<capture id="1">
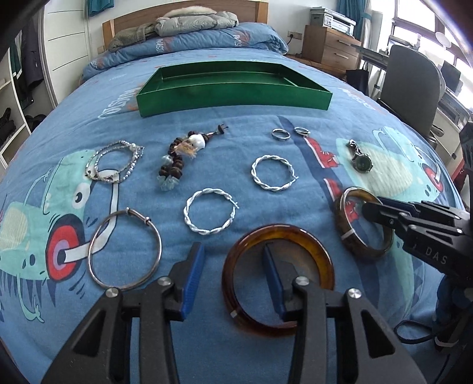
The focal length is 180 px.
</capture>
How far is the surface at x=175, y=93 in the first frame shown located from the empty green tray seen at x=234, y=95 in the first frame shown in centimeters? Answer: 8 centimeters
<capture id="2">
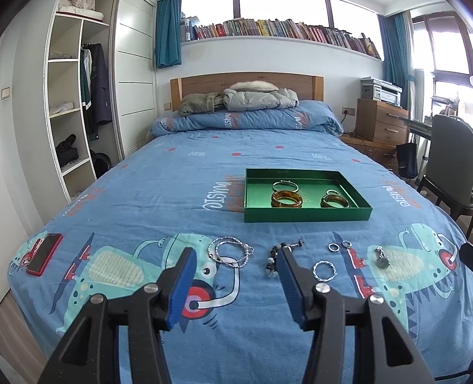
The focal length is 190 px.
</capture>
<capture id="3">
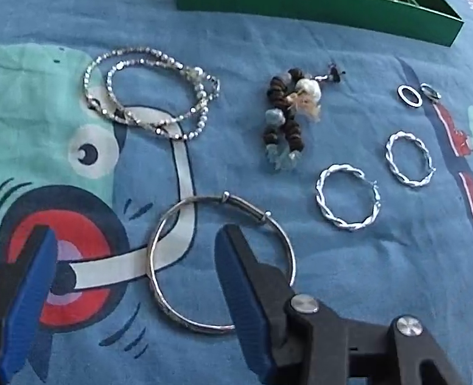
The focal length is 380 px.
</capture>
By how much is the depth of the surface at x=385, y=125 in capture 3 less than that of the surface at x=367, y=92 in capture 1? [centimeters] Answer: 94 centimeters
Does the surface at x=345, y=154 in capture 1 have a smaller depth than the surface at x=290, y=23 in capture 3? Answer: yes
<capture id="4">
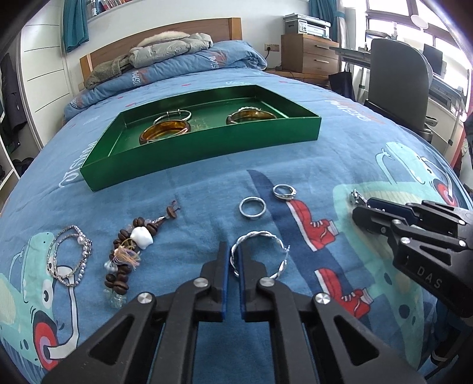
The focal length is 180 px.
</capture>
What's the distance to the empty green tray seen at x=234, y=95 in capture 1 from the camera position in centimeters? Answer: 22 centimeters
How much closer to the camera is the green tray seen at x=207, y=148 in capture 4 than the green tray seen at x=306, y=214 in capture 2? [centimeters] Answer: 19 centimeters
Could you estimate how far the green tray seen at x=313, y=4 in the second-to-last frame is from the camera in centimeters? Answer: 27 centimeters
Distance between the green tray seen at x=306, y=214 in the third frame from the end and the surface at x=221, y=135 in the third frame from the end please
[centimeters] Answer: 98 centimeters
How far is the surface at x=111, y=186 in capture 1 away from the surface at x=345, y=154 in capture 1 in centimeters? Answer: 26 centimeters
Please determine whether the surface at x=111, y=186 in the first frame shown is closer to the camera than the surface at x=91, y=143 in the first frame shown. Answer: yes
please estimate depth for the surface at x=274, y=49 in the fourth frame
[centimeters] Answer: 141 centimeters
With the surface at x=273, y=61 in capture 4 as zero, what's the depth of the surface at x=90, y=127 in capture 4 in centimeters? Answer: -112 centimeters
